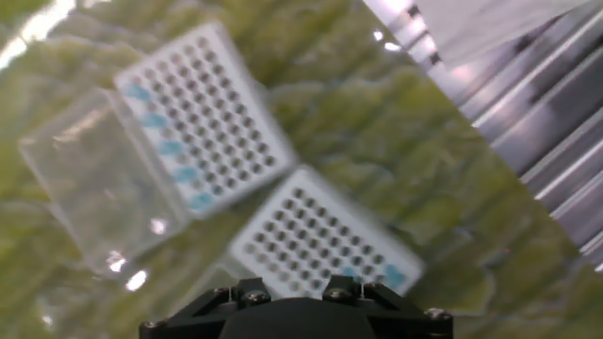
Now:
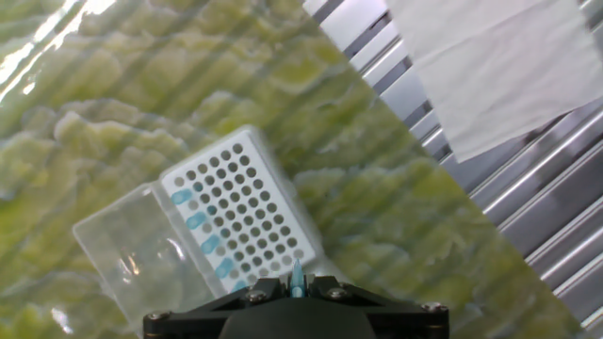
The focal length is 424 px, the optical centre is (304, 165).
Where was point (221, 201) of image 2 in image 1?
[183, 103]
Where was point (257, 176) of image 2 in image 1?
[223, 73]
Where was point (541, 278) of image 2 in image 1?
[536, 197]
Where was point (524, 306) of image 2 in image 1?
[518, 229]
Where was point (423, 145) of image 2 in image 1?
[409, 53]
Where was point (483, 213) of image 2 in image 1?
[473, 126]
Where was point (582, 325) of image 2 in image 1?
[581, 250]
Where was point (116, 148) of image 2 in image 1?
[70, 60]
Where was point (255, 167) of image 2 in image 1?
[221, 62]
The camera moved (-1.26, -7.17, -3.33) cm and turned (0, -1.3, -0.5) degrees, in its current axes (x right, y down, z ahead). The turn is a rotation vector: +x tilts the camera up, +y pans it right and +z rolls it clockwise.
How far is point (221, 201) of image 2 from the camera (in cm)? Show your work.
Same point in image 1: (183, 103)
Lens distortion: small
Without the rotation = (183, 103) rotated by (0, 1.3, 0.5) degrees = (194, 102)
Parallax in y = 102 - 201 = -99 px
Pixels from centre = 102 - 165 = -63 px
Depth = (focal length × move down - pixels from centre × move ahead) / parallax = (424 × (-7.17) - (-63) × (-3.33)) / (-99) = (-3040.08 - 209.79) / (-99) = -3249.87 / (-99) = 32.8 cm
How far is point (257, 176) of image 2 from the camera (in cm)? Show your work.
Same point in image 1: (223, 73)
Lens distortion: small
Without the rotation = (223, 73) rotated by (0, 1.3, 0.5) degrees = (234, 73)
Parallax in y = 73 - 176 = -103 px
Pixels from centre = 73 - 165 = -92 px
Depth = (focal length × move down - pixels from centre × move ahead) / parallax = (424 × (-7.17) - (-92) × (-3.33)) / (-103) = (-3040.08 - 306.36) / (-103) = -3346.44 / (-103) = 32.5 cm
